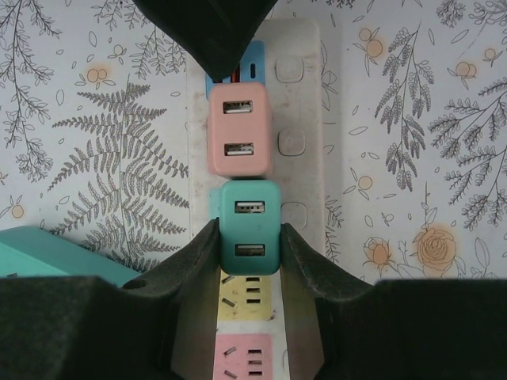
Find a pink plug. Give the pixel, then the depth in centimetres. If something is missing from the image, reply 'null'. (239, 130), 13 cm
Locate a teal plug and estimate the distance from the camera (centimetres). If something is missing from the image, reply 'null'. (250, 225), 13 cm
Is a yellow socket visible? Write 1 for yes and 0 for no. 1
